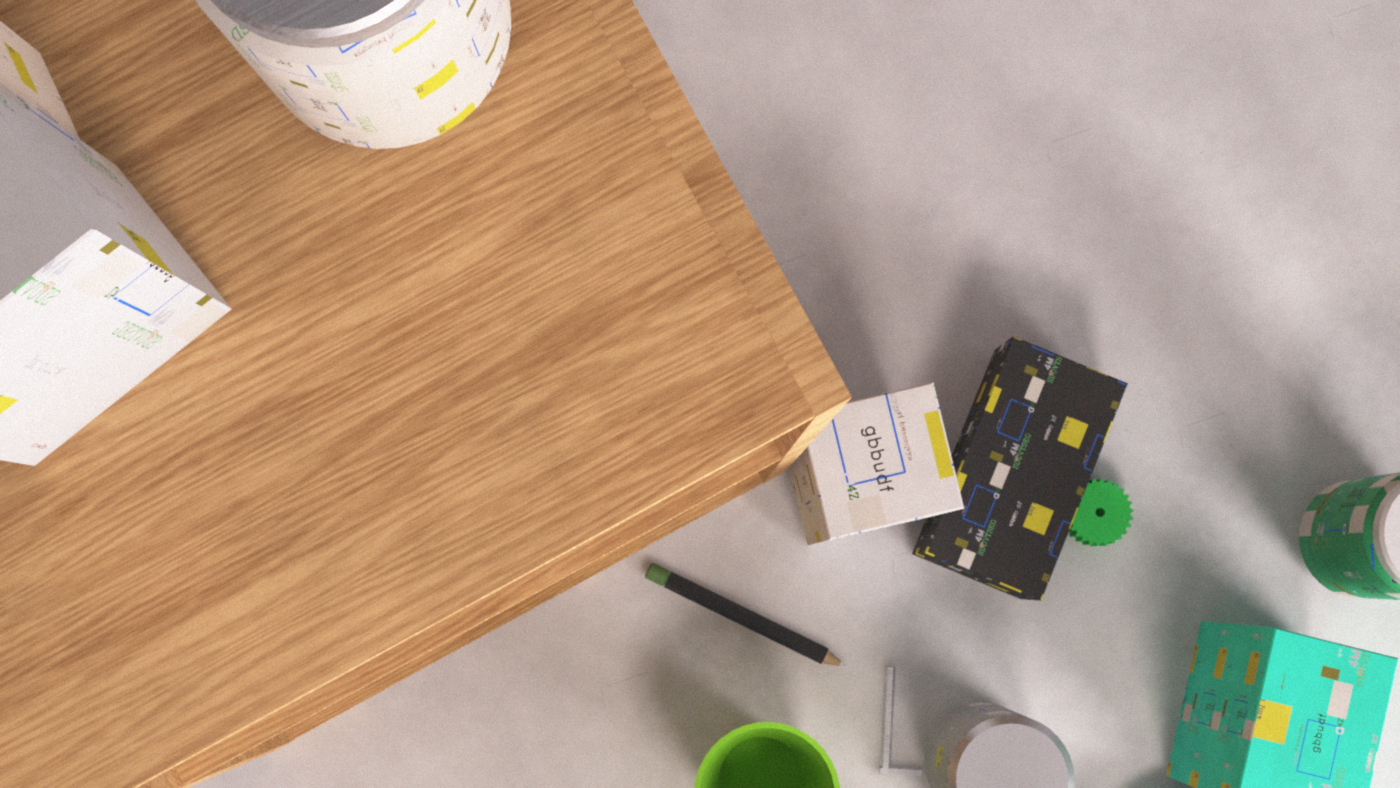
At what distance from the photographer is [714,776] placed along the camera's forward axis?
122.6 centimetres

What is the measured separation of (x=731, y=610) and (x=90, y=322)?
2.182 feet

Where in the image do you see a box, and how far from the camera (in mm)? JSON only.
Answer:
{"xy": [1022, 468], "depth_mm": 1196}

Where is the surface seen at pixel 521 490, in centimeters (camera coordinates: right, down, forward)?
(-5.9, 3.2, 73.3)

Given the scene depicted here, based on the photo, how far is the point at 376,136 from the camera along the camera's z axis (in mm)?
716

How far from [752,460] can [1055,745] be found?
10.32 inches

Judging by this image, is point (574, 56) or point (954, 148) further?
point (954, 148)

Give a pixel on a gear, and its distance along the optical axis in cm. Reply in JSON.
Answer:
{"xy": [1107, 516], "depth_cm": 124.8}

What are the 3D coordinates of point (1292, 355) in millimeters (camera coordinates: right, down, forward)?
(344, -22, 1278)

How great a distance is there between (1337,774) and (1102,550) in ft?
0.707

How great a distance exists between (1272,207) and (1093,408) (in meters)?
0.188

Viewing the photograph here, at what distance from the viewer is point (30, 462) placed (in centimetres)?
72.4

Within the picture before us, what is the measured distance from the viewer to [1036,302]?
50.40 inches

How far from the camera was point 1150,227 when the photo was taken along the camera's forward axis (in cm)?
128.4

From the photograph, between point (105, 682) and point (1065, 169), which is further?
point (1065, 169)

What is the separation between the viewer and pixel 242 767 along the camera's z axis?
49.46 inches

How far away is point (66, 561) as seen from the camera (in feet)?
2.396

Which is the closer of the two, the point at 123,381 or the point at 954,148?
the point at 123,381

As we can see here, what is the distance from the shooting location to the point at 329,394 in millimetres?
735
